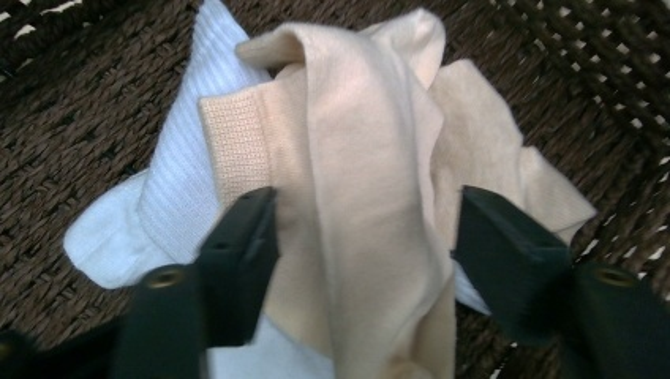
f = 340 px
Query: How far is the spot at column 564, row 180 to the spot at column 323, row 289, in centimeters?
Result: Estimated: 12.2 centimeters.
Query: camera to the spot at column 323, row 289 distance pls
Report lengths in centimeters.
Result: Estimated at 11.6 centimeters.
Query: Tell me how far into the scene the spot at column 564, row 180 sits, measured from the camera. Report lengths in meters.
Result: It's about 0.155 meters away.
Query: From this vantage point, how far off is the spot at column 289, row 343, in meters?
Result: Depth: 0.132 meters.
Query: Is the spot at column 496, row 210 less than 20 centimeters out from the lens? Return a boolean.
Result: True
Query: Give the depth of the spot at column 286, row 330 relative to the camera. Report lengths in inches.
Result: Its depth is about 4.9 inches.
